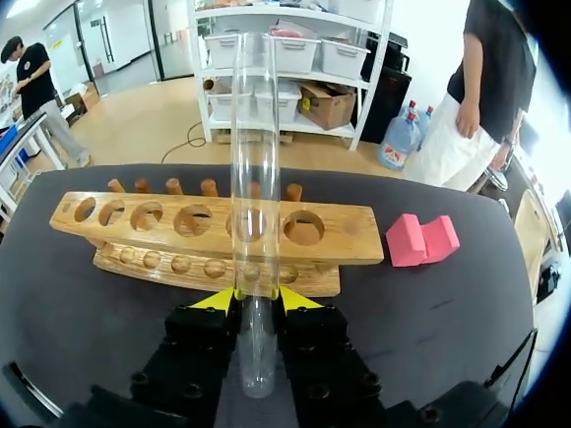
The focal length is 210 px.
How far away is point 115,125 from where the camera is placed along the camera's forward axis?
1.639 meters

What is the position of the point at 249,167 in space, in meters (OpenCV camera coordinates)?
(-0.015, -0.020, 0.088)

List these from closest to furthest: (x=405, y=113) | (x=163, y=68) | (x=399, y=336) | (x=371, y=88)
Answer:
(x=399, y=336)
(x=371, y=88)
(x=405, y=113)
(x=163, y=68)

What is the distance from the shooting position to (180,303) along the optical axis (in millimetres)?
150

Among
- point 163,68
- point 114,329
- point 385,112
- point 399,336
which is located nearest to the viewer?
point 114,329

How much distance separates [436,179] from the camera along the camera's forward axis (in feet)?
5.098

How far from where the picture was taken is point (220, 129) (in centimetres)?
149.8

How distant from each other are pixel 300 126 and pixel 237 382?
1.480 meters

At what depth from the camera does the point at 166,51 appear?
205.9 centimetres

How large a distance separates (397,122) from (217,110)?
51.42 inches

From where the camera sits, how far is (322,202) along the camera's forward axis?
231 millimetres

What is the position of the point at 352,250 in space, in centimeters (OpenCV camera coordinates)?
(3.5, 1.9, 10.3)

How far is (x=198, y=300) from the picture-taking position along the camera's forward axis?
15.5 cm

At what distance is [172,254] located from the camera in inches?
6.28

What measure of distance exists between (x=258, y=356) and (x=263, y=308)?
0.027m

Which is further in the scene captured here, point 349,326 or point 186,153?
point 186,153

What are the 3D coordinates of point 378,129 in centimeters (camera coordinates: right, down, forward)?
(80.3, -70.6, 153.6)

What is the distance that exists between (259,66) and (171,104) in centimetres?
247.8

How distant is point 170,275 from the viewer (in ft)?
0.493

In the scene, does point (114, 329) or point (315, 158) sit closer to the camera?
point (114, 329)

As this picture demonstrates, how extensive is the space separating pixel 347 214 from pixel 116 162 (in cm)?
195.2

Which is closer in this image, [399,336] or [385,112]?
[399,336]

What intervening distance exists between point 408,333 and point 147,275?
9.83 inches
